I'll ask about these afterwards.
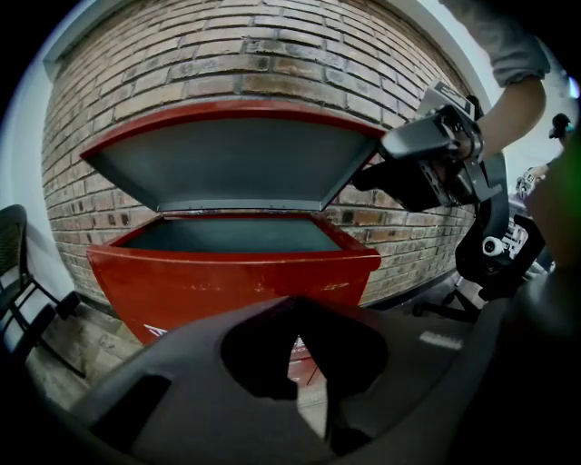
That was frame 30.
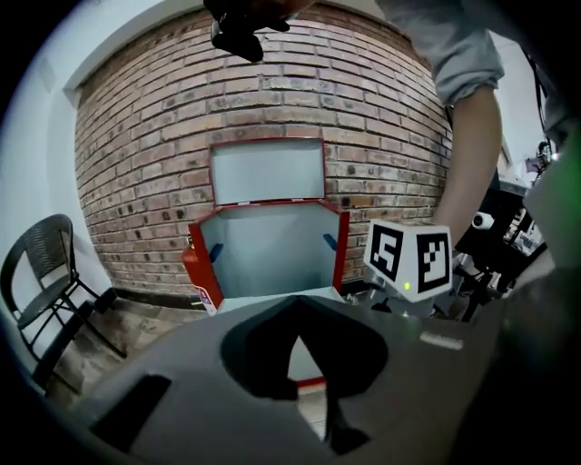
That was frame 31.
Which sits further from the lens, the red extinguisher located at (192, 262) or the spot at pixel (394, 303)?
The red extinguisher located at (192, 262)
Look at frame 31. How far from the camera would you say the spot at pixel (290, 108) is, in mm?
358 millimeters
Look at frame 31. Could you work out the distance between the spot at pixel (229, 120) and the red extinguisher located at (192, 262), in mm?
458 millimeters
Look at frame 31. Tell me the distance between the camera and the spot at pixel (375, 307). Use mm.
167 millimeters
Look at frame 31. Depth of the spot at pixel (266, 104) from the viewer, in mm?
344 millimeters
